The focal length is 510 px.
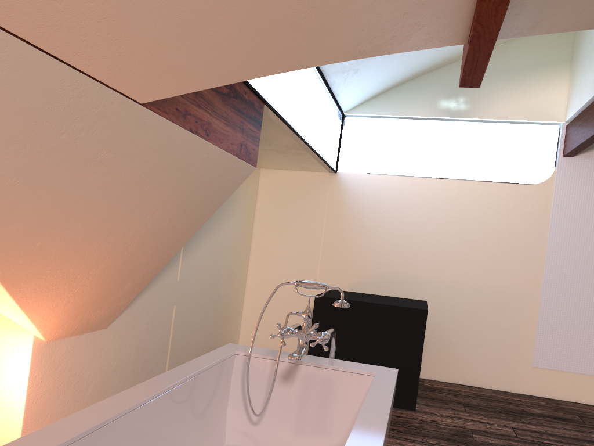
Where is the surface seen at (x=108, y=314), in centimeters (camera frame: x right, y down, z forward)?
(-105, 39, 287)

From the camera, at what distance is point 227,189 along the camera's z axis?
274 centimetres

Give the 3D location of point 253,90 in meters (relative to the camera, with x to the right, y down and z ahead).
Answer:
(-0.22, -0.78, 2.62)

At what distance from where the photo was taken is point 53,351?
260cm

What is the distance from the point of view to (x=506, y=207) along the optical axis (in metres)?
4.79

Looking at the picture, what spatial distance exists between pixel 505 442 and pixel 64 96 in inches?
132

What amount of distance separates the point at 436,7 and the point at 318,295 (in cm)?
265

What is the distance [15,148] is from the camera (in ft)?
4.59

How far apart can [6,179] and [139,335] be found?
6.90 feet

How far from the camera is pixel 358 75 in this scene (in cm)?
445

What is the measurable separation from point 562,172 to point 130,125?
423 centimetres

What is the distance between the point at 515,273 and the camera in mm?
4755

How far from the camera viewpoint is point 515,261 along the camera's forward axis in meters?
4.76

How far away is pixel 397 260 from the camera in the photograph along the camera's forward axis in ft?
16.4

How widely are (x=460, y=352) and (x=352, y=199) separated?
1792 millimetres

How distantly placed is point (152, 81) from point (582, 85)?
4023 millimetres

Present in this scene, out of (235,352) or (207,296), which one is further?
(207,296)

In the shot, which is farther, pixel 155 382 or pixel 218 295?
pixel 218 295

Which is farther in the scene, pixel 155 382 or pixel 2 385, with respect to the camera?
pixel 2 385

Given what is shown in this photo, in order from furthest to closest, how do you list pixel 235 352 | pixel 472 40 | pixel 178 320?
1. pixel 178 320
2. pixel 235 352
3. pixel 472 40

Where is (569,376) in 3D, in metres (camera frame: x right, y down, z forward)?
(2.47, 1.20, 4.65)

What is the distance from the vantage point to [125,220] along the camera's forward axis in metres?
2.17

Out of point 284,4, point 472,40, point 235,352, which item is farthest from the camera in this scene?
point 235,352
